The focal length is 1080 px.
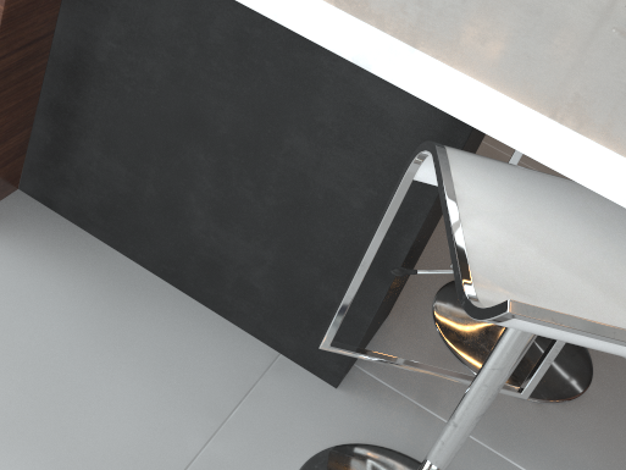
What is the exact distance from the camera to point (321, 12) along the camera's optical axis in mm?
1446

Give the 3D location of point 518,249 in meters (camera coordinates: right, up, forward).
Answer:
(0.25, -0.02, 1.37)

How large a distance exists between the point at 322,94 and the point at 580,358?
0.92 metres

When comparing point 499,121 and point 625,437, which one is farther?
point 625,437

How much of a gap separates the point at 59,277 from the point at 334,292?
1.67ft

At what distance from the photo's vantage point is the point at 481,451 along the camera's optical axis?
2.01 meters

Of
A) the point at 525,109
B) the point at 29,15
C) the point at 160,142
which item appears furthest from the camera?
the point at 160,142

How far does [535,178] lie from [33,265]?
949mm

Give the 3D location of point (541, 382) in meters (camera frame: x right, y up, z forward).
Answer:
(0.45, -0.29, 2.21)

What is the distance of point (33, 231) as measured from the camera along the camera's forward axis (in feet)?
6.69

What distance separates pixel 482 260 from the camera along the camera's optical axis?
4.35 ft

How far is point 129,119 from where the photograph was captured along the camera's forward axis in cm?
192

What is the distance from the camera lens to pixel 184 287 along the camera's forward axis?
6.72 ft

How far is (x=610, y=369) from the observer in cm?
234

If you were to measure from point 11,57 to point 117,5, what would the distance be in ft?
0.67

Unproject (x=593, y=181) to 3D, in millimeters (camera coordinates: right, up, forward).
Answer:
(350, 69, 1400)

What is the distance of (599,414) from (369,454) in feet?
1.86

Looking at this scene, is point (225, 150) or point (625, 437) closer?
point (225, 150)

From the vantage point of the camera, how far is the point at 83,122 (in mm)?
1971

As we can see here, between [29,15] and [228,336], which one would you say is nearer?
[29,15]

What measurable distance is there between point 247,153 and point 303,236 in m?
0.17

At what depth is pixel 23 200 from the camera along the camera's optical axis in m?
2.10

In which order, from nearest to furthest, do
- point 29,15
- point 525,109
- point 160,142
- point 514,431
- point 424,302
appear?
point 525,109, point 29,15, point 160,142, point 514,431, point 424,302
